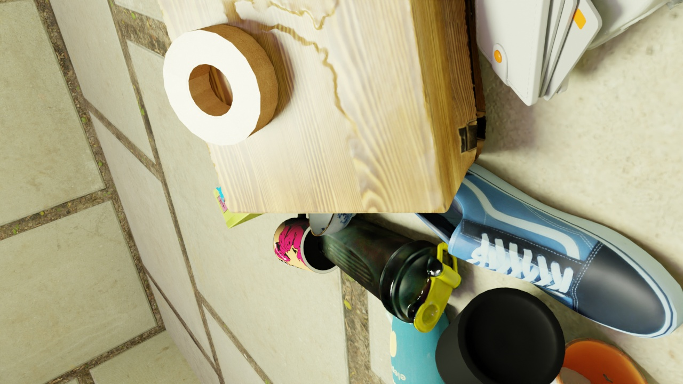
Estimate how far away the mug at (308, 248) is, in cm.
78.1
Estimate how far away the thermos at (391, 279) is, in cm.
62.0
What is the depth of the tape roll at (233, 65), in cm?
40.2
